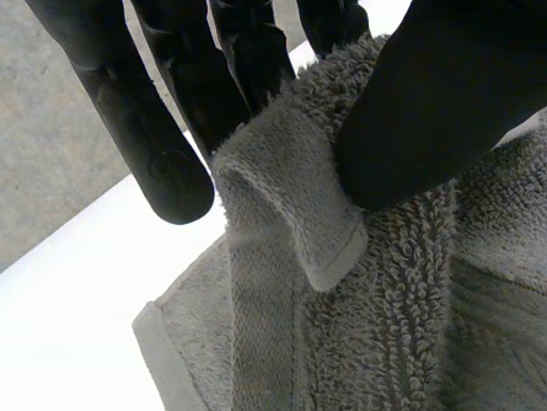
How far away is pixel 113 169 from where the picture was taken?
2.056ft

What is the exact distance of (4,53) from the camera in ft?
1.82

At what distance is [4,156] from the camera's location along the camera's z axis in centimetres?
58.1

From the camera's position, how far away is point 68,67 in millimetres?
581

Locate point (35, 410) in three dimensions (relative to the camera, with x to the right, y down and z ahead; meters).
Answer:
(-0.152, 0.131, 0.315)

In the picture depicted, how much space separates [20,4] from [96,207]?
0.23 metres

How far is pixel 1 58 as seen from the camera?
55.6 centimetres

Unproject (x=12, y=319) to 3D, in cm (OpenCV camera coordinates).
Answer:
(-23.7, 10.4, 45.5)

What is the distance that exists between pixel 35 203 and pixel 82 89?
0.492 ft

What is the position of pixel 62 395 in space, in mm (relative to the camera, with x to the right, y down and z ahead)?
(-134, 121, 313)

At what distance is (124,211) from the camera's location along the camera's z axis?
0.52 m

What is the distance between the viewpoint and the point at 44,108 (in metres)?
0.58

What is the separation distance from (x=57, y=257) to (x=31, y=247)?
0.371 ft

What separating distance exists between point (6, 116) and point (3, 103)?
0.01m

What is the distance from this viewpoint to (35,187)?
601mm

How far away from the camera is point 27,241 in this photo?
0.61m
